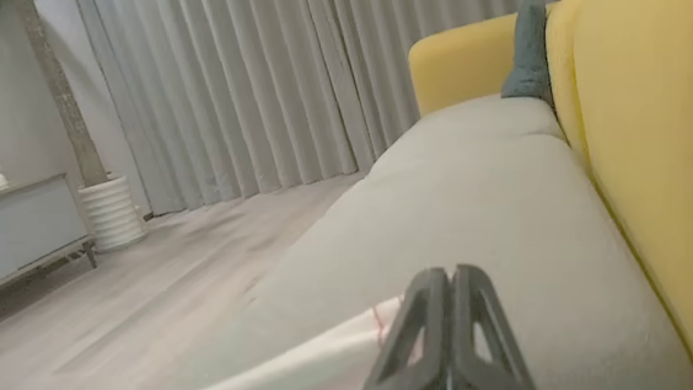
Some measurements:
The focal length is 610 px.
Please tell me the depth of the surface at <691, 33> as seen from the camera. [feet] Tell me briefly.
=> The surface at <691, 33> is at a depth of 1.3 ft.
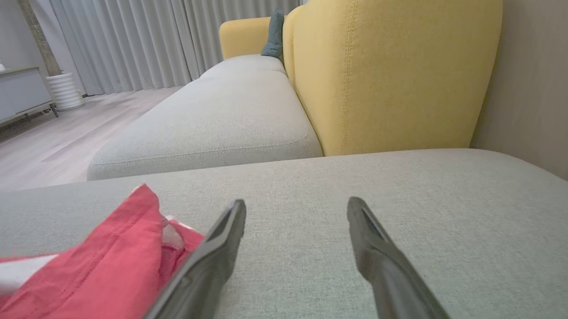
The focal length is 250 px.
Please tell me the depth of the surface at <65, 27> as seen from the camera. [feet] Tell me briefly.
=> The surface at <65, 27> is at a depth of 10.7 ft.
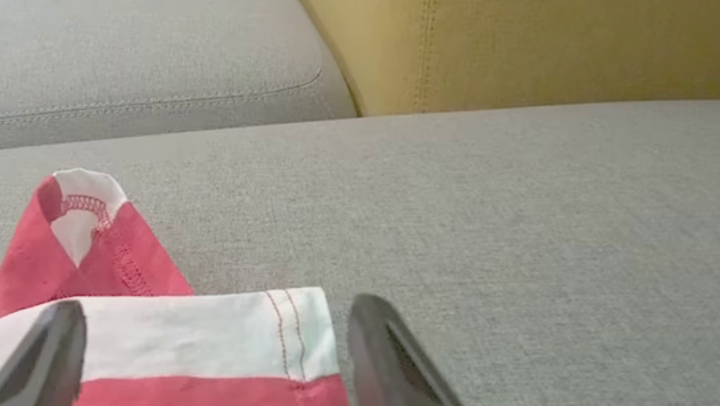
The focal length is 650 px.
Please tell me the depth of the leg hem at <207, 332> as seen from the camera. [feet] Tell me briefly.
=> The leg hem at <207, 332> is at a depth of 0.6 ft.
